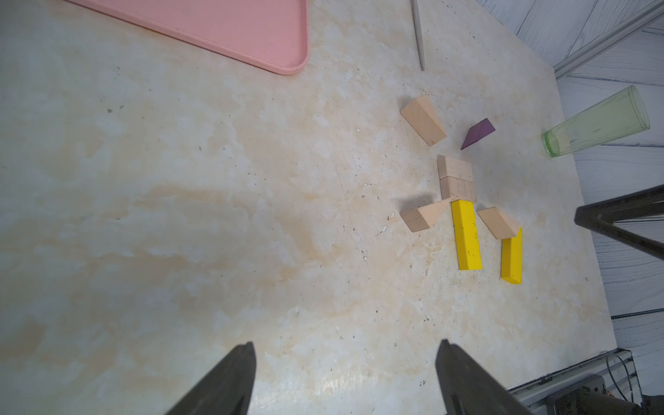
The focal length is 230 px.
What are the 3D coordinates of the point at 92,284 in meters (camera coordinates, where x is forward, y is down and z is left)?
(0.147, 0.042, 0.155)

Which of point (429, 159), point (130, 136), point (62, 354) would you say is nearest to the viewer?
point (62, 354)

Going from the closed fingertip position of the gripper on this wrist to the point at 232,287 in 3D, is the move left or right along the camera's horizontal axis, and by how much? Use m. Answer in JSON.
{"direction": "left", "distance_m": 0.082}

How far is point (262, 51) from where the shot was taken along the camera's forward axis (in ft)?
0.760

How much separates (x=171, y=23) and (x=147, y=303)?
0.694ft

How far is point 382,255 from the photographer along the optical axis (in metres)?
0.255

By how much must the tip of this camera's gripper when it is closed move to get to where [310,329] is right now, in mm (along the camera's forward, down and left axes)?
(109, 44, 23)

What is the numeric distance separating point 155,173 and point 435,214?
0.268m

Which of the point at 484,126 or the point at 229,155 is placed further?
the point at 484,126

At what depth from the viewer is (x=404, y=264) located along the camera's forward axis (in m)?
0.267

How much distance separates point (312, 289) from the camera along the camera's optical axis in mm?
212

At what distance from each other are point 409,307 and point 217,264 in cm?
20.0

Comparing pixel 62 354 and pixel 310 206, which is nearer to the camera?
pixel 62 354

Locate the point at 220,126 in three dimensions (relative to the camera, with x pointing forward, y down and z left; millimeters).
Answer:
(201, -71, 100)

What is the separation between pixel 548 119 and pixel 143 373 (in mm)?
841

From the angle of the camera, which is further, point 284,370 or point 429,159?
point 429,159

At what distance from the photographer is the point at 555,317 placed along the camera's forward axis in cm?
40.6

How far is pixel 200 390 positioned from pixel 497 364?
0.380 m

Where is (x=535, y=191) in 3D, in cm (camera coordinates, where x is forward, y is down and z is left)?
(46.1, -4.3, -39.5)

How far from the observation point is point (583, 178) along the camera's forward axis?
59.7cm

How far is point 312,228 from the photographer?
223 mm

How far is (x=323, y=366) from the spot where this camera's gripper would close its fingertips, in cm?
13.2

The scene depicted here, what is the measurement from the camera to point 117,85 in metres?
0.172

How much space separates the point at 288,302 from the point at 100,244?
0.134m

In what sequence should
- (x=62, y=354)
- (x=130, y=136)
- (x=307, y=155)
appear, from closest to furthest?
(x=62, y=354), (x=130, y=136), (x=307, y=155)

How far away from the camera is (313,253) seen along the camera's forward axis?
219 mm

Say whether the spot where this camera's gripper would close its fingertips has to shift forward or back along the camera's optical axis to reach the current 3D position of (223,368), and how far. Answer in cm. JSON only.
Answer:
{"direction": "back", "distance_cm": 2.0}
